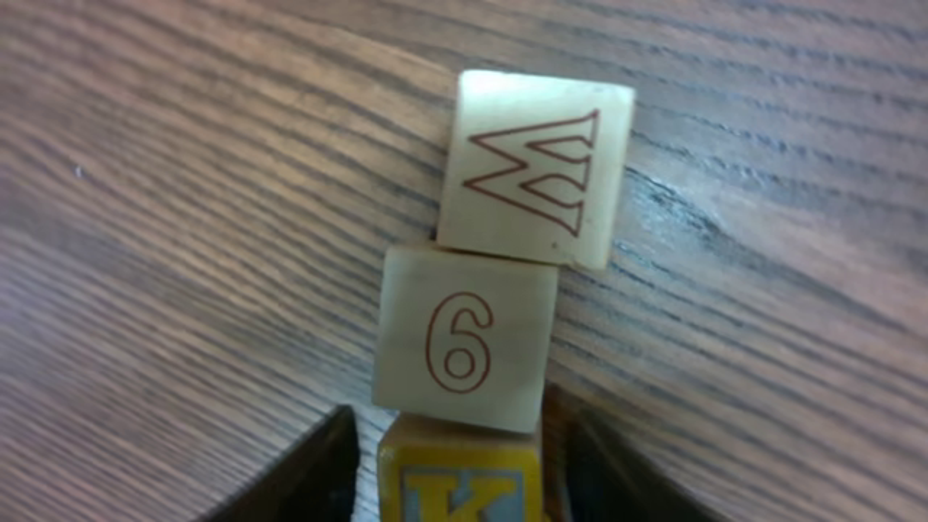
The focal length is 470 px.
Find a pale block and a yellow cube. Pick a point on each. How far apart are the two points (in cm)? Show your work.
Pale block: pixel (540, 138), depth ≈ 7.7 cm
Yellow cube: pixel (458, 470), depth ≈ 8.0 cm
Offset in the image plane ≈ 5.8 cm
Depth offset = 8.0 - 7.7 = 0.3 cm
Distance = √(offset in the image plane² + depth offset²) = √(5.8² + 0.3²) = 5.8 cm
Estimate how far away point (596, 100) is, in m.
0.075
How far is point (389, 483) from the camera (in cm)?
8.2
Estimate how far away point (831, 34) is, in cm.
9.6
